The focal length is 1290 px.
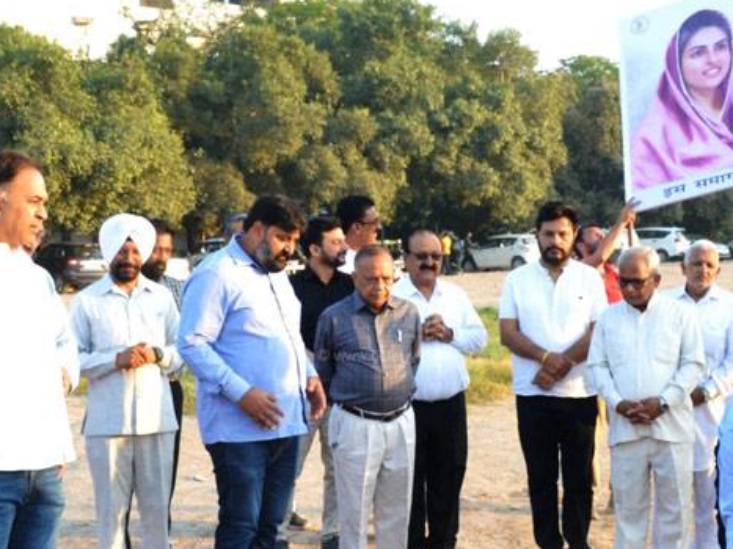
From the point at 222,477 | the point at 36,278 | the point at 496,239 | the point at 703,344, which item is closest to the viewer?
the point at 36,278

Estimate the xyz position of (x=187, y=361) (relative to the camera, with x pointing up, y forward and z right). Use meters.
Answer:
(-0.37, 5.51, -0.76)

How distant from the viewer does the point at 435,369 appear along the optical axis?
691cm

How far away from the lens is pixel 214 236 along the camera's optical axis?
3991 centimetres

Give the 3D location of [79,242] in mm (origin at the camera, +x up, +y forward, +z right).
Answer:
(835, 34143, -7546)

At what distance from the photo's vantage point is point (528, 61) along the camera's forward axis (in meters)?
44.7

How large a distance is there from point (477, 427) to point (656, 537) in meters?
5.79

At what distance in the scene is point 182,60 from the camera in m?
36.8

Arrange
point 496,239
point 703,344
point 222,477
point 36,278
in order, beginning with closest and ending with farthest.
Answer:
point 36,278 → point 222,477 → point 703,344 → point 496,239

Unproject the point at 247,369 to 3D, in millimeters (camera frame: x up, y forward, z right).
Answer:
(-410, 5562, -513)

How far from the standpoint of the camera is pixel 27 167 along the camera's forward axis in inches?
173

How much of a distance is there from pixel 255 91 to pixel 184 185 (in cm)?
354

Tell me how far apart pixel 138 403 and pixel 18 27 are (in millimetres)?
29664

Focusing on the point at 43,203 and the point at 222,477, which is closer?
the point at 43,203

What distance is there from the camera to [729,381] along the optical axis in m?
6.55

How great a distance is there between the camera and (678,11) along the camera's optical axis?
7.35 metres

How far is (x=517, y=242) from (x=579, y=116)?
874cm

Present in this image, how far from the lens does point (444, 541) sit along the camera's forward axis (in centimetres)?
697

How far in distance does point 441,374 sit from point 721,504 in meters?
2.54

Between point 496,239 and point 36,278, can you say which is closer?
point 36,278

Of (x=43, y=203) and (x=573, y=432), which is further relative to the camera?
(x=573, y=432)

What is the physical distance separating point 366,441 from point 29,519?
204 centimetres

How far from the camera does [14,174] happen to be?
14.2 feet
